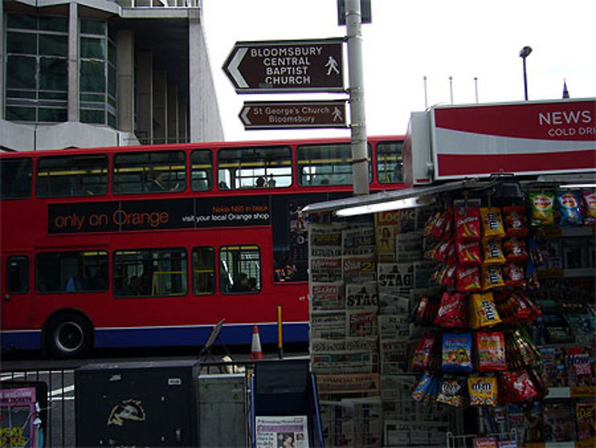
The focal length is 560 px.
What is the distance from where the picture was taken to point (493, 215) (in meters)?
4.40

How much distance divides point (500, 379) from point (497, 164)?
165cm

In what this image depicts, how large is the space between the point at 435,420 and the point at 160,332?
774 centimetres

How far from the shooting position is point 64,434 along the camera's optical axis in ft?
19.5

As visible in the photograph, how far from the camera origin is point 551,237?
5086mm

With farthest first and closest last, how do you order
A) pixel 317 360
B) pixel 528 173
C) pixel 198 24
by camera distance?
pixel 198 24 → pixel 317 360 → pixel 528 173

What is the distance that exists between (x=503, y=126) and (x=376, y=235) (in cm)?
160

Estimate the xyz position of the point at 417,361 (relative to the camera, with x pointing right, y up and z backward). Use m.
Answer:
(0.97, -1.12, -4.57)

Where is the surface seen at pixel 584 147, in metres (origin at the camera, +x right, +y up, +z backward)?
(2.23, 0.59, -4.39)

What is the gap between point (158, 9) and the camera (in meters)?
29.0

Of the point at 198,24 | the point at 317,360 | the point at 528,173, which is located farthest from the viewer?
the point at 198,24

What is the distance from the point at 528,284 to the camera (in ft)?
15.1

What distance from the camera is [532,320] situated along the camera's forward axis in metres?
4.55

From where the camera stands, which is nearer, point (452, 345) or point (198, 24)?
point (452, 345)

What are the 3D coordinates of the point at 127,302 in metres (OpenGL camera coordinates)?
(-3.56, -1.65, -11.81)

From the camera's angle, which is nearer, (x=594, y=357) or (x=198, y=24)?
(x=594, y=357)

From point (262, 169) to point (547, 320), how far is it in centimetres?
765

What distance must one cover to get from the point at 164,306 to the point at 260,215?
2.75 m

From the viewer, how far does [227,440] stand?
4.91 meters

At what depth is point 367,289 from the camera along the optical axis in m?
5.41

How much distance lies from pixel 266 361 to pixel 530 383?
212 cm

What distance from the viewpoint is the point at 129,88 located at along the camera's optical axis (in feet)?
96.4

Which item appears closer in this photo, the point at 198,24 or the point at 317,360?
the point at 317,360
